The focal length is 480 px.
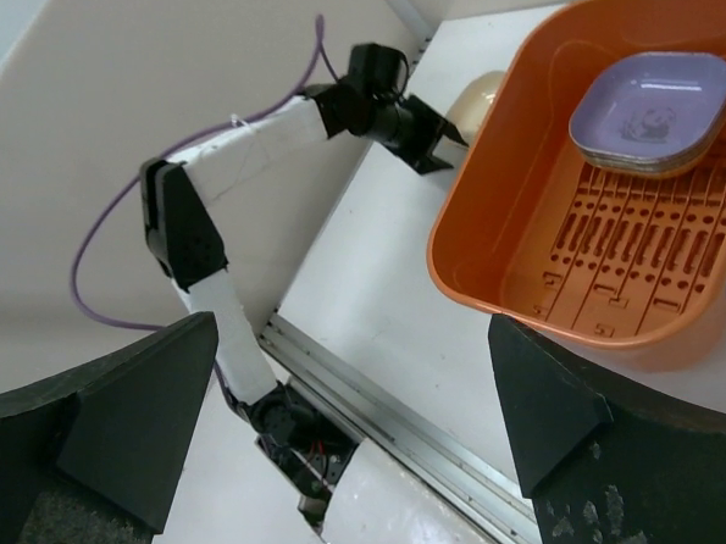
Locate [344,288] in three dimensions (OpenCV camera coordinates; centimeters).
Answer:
(-3.2, 2.9, 84.6)

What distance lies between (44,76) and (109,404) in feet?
2.54

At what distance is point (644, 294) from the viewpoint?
503 millimetres

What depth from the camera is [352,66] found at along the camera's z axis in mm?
632

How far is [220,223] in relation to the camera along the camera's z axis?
2.904ft

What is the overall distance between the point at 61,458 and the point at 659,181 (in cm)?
61.2

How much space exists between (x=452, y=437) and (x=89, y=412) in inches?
22.55

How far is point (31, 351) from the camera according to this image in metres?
0.76

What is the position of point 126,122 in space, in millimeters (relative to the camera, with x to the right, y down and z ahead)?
(-374, -236, 751)

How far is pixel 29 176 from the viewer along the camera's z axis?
0.70 m

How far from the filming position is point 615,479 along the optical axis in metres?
0.07

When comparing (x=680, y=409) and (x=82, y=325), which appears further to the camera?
(x=82, y=325)

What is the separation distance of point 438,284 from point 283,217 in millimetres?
532

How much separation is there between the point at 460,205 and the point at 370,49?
24.6 centimetres

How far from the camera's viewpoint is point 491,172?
0.57 metres

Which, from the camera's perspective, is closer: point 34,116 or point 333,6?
point 34,116

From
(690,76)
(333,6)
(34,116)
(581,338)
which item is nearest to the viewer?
(581,338)

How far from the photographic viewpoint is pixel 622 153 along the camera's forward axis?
0.51 metres

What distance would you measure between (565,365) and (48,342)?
868mm

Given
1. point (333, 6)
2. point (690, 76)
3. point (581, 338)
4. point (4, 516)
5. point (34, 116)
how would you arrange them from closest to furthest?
point (4, 516) < point (581, 338) < point (690, 76) < point (34, 116) < point (333, 6)

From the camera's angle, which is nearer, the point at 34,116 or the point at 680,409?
the point at 680,409

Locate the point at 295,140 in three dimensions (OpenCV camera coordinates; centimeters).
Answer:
(-8.0, -15.6, 56.8)

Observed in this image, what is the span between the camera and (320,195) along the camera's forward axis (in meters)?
0.99
